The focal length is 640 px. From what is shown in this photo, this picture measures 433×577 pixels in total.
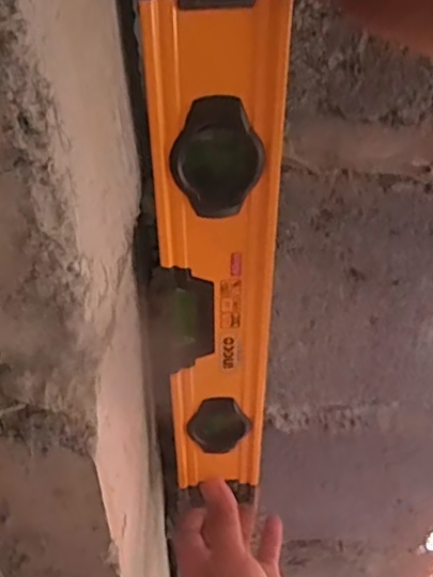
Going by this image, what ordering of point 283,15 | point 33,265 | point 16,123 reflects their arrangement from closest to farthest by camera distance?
point 16,123 < point 33,265 < point 283,15

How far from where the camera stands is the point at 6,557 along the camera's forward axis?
307 mm

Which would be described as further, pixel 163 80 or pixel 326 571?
pixel 326 571

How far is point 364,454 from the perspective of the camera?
49.8cm

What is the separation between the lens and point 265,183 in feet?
1.020

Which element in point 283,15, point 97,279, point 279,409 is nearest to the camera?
point 97,279

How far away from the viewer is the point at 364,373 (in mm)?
430

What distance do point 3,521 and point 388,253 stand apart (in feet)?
0.814

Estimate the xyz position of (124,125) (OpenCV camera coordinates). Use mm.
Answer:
(-38, -67, 272)

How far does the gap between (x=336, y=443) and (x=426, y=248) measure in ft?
0.629

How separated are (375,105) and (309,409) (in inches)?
9.39

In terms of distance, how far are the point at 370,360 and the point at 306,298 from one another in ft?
0.228

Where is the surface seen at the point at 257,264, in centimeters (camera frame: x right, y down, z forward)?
(2.2, -1.2, 34.3)

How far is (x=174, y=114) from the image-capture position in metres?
0.288

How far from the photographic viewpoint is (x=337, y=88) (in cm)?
30.9

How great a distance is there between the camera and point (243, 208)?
32.0cm

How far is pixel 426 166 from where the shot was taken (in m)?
0.327

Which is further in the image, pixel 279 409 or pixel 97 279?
pixel 279 409

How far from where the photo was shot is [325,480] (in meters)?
0.518

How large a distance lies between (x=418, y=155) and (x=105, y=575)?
0.859 ft

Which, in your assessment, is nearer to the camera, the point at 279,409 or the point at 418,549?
the point at 279,409

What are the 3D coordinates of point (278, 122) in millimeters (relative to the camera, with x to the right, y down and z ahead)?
(27, -73, 292)

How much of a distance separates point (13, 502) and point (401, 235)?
244 millimetres
